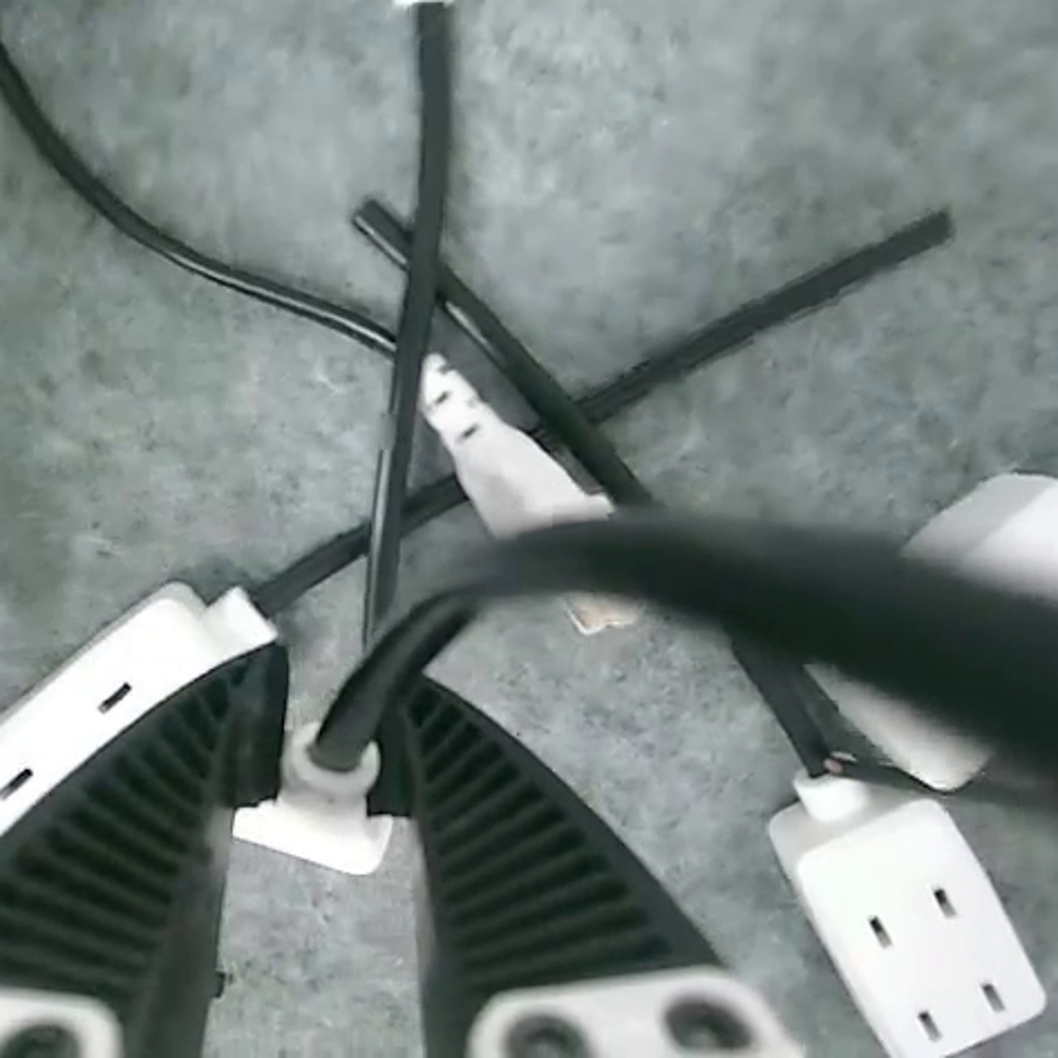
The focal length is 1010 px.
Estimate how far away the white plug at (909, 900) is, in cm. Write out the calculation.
Real size: about 3.0 cm
Edges: (826, 945), (980, 864)
Apparent size = sqrt((980 - 826)^2 + (945 - 864)^2) = 174 px
Depth = focal length * real size / apparent size = 1010 * 3.0 / 174 = 17.4 cm
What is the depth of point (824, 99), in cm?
16.5
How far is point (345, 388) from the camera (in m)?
0.176
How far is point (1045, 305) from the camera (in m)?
0.172
